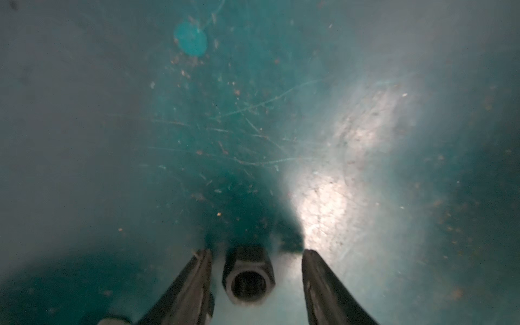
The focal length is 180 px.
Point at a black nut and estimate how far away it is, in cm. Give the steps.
Pixel: (248, 276)
Edges: (223, 275), (274, 275)
Apparent size = 274 - 223 = 51 px
True size ~ 2.5 cm
Depth = focal length * true size / apparent size = 180 * 2.5 / 51 = 8.8 cm
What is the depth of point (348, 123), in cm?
8.7
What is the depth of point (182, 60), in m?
0.078
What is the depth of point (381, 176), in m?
0.093
